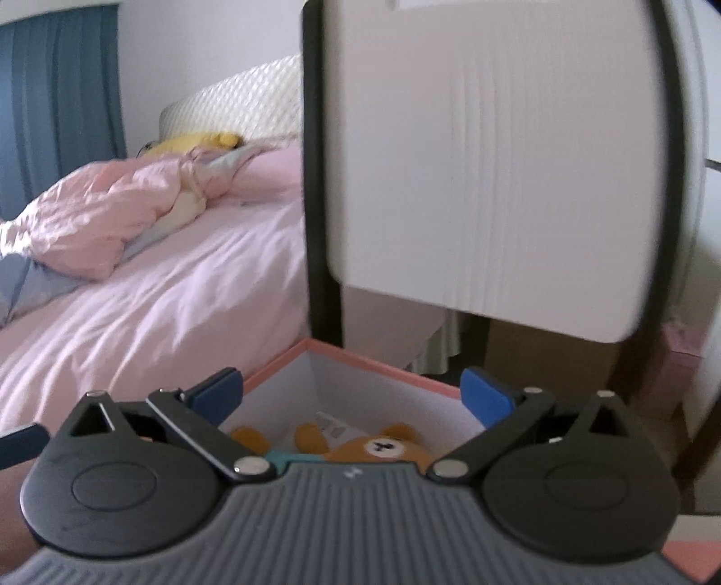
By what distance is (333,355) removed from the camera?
13.66 inches

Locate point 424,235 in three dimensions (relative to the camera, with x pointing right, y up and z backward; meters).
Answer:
(0.061, 0.046, -0.271)

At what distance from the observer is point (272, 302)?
36.2cm

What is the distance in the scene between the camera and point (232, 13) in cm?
116.2

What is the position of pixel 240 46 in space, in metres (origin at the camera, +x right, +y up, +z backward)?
(-0.524, 1.161, -1.227)

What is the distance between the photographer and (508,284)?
24.3cm

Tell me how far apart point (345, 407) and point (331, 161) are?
0.263 m

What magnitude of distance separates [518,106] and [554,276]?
0.128 m

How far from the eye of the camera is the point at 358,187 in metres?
0.290

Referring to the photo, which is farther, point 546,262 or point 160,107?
point 160,107

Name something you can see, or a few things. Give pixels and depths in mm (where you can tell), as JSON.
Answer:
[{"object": "white sewn-in tag", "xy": [334, 430], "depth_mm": 380}, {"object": "yellow plush toy", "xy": [194, 144]}, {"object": "pink-rimmed box", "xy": [361, 356]}, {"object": "rumpled pink quilt", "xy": [104, 212], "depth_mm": 542}, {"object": "brown plush bear", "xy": [383, 448]}]

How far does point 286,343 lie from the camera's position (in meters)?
0.351

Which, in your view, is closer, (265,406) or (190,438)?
(190,438)

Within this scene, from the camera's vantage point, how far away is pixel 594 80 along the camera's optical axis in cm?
15.1

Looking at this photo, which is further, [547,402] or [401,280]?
[401,280]

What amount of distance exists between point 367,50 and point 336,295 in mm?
250

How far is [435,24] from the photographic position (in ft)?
0.647

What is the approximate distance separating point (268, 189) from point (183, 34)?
1.558m
